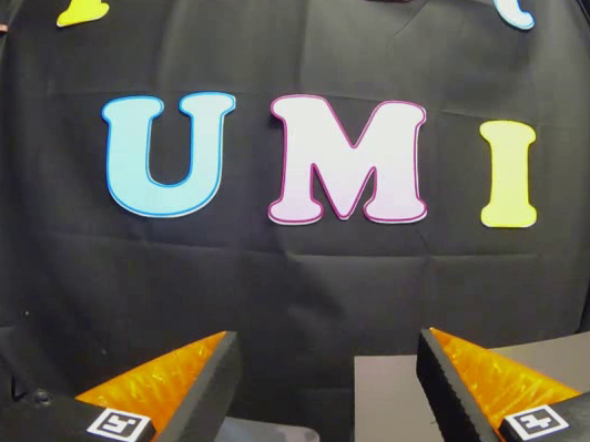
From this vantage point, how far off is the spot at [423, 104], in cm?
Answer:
74.4 cm
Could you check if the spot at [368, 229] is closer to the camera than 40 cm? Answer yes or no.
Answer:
No
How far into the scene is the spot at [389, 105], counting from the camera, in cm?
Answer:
73.9 cm
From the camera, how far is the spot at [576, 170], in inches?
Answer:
28.7 in
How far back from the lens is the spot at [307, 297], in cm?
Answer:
73.3 cm
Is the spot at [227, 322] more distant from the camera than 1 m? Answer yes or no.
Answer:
No
